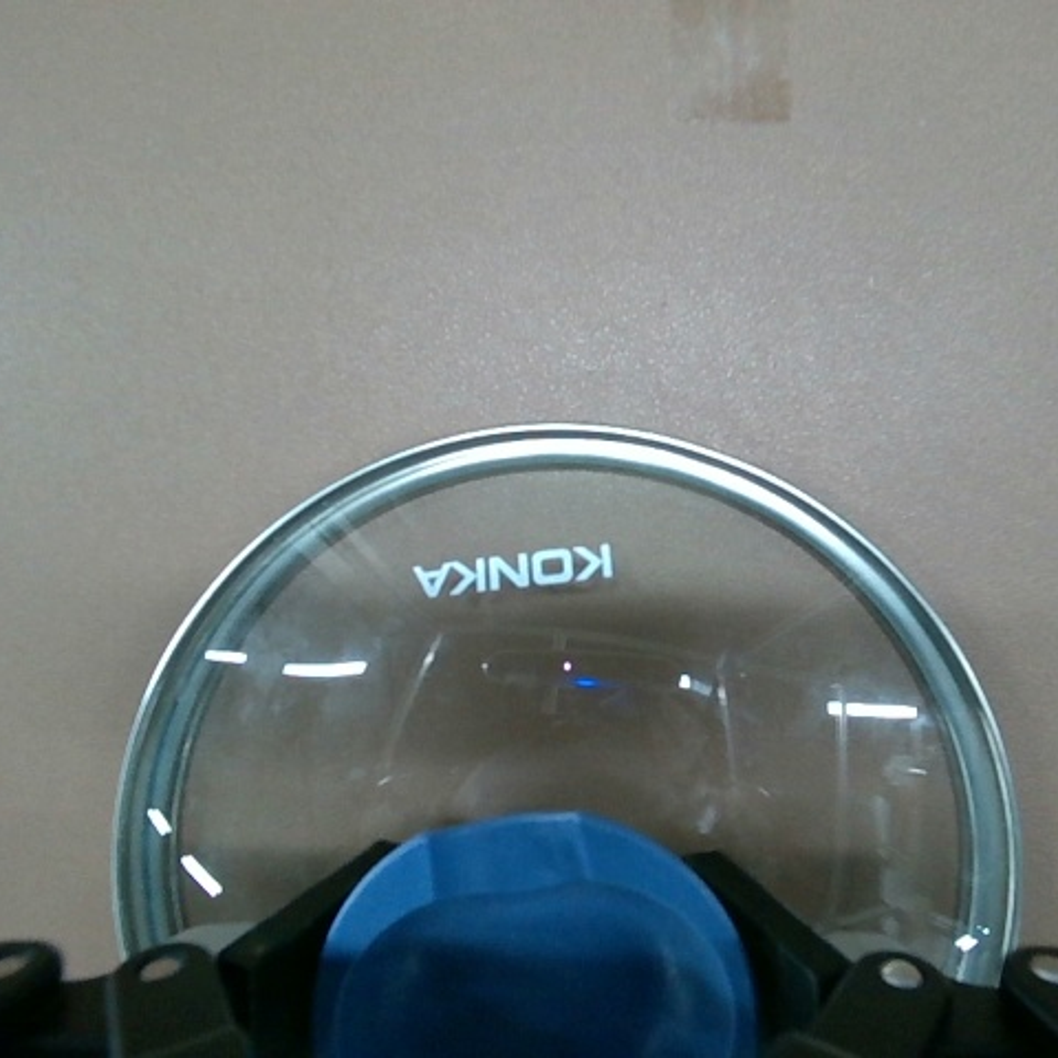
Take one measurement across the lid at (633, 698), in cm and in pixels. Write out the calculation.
Real size ≈ 15.9 cm
Endpoints: (151, 681), (988, 712)
Size in pixels = √((988 − 151)² + (712 − 681)²) = 838 px
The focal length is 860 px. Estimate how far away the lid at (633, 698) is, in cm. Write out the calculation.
Distance from the camera = focal length × real size ÷ size in pixels = 860 × 15.9 ÷ 838 = 16.3 cm
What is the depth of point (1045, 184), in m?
0.161
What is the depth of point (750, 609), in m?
0.165
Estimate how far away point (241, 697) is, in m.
0.167
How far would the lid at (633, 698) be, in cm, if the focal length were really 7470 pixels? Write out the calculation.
Distance from the camera = focal length × real size ÷ size in pixels = 7470 × 15.9 ÷ 838 = 141.7 cm
